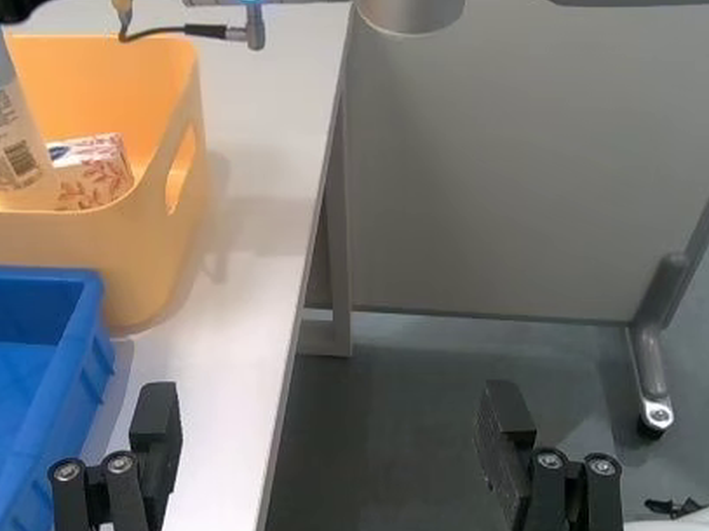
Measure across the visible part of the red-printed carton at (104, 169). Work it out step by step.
Actual size ≈ 4.9 cm
Opposite edges: (59, 177), (129, 166)
Size in pixels = √((129 - 59)² + (177 - 166)²) = 71 px
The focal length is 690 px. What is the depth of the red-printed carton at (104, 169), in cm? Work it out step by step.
Depth = focal length · actual size / size in pixels = 690 · 4.9 / 71 = 47.6 cm
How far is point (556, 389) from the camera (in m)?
1.26
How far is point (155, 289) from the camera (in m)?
0.45
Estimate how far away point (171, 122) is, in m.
0.42
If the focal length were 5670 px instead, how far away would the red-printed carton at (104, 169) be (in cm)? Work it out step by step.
Depth = focal length · actual size / size in pixels = 5670 · 4.9 / 71 = 391.3 cm
